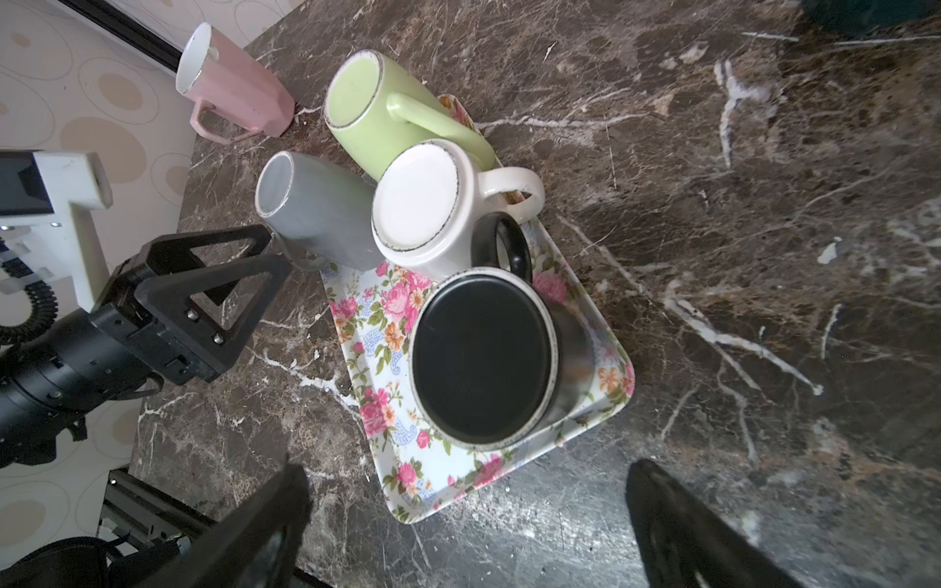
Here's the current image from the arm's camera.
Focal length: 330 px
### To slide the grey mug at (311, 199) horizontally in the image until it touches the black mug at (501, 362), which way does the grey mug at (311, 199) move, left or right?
right

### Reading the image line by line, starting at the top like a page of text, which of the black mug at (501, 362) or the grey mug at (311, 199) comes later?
the black mug

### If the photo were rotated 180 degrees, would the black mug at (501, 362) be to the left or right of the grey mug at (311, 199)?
left

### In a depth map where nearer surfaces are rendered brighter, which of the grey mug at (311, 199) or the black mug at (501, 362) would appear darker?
the grey mug

